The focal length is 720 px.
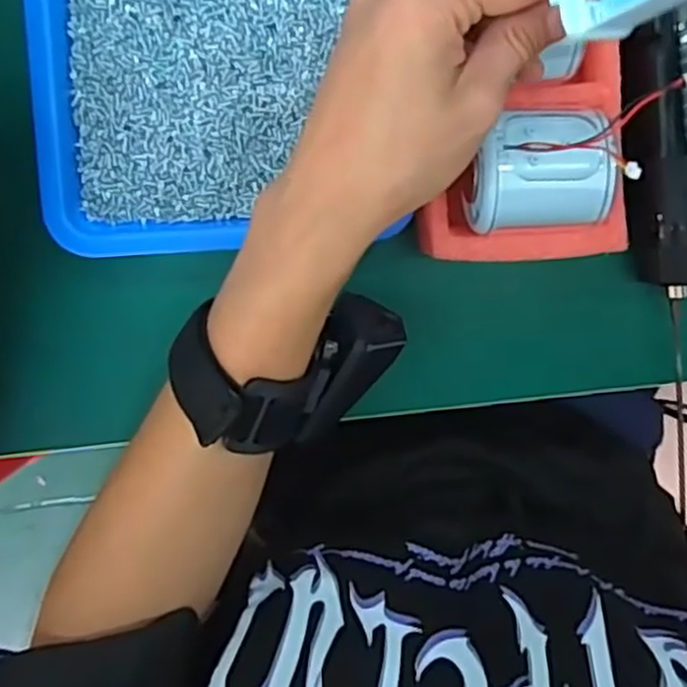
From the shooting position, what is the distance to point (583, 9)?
208 mm

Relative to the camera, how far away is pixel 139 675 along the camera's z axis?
0.30 m

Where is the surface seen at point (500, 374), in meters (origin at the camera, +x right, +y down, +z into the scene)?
(0.086, 0.013, 0.399)

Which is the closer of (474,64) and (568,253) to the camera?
(474,64)

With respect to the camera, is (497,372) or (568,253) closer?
(568,253)

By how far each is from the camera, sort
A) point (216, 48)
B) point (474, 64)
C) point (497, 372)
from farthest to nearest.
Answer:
point (497, 372) > point (216, 48) > point (474, 64)

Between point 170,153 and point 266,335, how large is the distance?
0.413 feet

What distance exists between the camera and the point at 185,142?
1.087 feet

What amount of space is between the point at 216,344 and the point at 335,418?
0.282 ft

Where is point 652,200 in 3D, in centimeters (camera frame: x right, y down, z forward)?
(15.0, -7.1, 33.8)

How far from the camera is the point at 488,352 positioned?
1.314ft

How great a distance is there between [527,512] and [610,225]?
18.1 centimetres

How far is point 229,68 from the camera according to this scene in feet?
1.07

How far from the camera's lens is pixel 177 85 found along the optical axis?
32.7 cm

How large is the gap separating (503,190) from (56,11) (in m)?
0.22

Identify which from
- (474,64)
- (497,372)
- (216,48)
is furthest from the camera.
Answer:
(497,372)

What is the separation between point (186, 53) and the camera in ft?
1.06

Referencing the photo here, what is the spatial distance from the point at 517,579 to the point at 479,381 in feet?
0.33

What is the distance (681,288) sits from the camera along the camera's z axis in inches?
13.83

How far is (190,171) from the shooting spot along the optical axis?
336 millimetres

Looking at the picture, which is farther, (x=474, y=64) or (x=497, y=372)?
(x=497, y=372)

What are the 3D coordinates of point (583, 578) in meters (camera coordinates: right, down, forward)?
(0.106, 0.099, 0.338)

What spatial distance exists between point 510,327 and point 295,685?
7.98 inches
